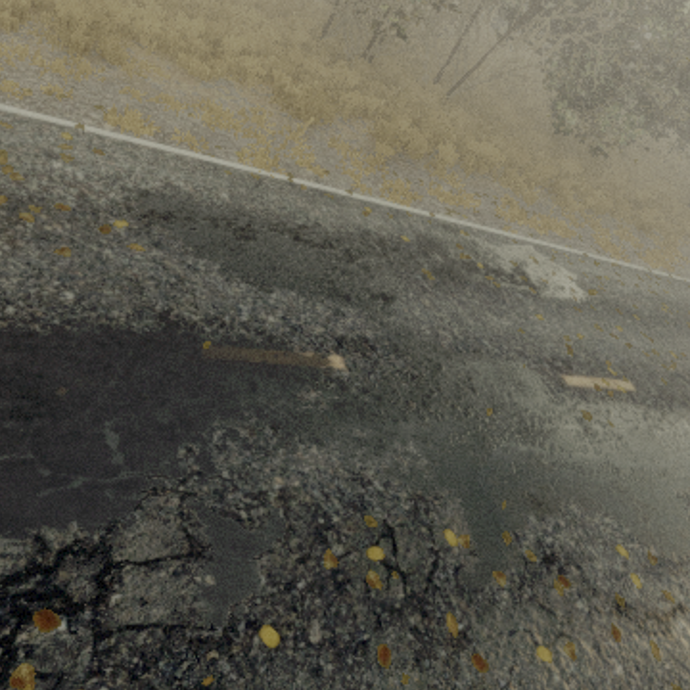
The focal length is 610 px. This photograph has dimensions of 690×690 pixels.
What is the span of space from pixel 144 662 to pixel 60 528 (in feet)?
3.21

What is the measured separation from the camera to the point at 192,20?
1145 centimetres

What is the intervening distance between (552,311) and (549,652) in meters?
5.42

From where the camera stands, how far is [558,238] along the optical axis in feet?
41.5

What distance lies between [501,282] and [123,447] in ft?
21.2

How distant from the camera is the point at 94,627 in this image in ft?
13.1

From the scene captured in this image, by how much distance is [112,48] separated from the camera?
8.92 metres

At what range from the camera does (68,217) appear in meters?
6.12

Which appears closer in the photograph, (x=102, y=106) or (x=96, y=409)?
(x=96, y=409)

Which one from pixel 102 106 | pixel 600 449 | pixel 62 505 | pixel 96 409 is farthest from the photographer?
pixel 102 106

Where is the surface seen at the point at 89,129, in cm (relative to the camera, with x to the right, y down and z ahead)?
(-317, -270, 744)

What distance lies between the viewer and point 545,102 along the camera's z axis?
20.0 m

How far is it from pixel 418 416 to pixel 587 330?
4531 millimetres

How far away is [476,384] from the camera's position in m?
7.30

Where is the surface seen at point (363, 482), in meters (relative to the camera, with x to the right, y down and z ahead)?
(0.17, 1.15, 5.60)

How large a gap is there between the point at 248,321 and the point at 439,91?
11960 millimetres

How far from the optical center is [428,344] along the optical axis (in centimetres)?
741

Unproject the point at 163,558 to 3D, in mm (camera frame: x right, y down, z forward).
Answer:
(-1201, 1388, 4426)

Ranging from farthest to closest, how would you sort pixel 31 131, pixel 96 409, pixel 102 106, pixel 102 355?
pixel 102 106 > pixel 31 131 > pixel 102 355 > pixel 96 409

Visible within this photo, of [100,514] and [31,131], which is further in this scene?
[31,131]

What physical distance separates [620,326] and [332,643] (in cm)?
777

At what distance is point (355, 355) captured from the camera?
6.66 metres

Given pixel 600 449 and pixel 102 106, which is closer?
pixel 600 449
